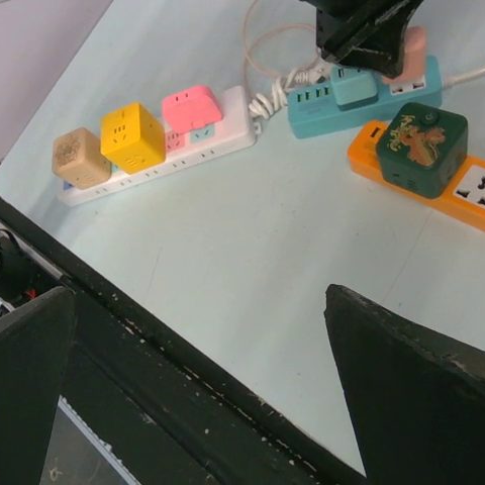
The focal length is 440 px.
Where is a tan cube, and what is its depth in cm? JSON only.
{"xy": [79, 164], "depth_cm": 55.2}
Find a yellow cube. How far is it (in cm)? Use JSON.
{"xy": [132, 130], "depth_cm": 52.3}
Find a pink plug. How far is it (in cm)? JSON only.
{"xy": [189, 106], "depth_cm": 51.4}
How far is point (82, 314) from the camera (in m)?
0.57
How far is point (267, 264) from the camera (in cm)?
48.3
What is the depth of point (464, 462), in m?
0.07
